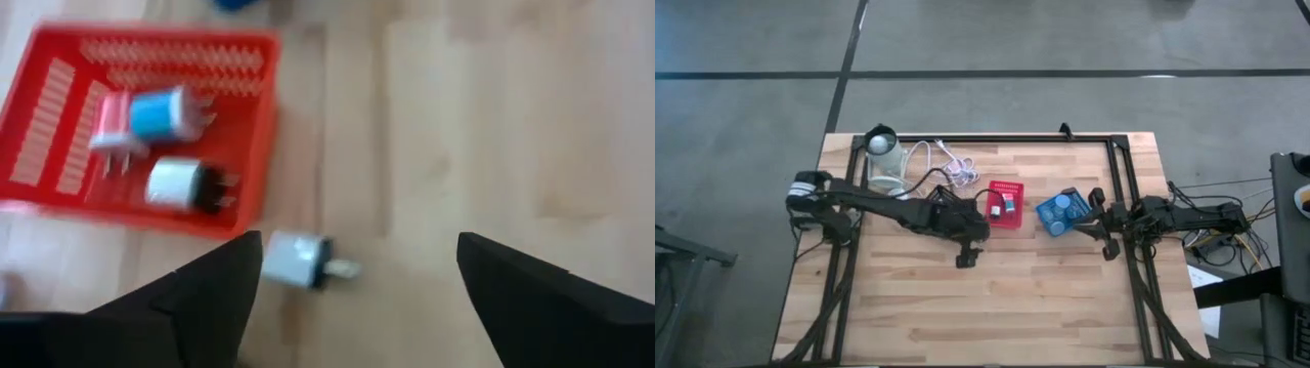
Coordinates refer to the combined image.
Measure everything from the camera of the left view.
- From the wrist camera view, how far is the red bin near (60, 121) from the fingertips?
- 0.231 m
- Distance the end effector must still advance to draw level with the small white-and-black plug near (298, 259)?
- 0.063 m
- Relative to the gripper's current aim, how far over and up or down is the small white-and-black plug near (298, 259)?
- 0.028 m to the left, 0.045 m down
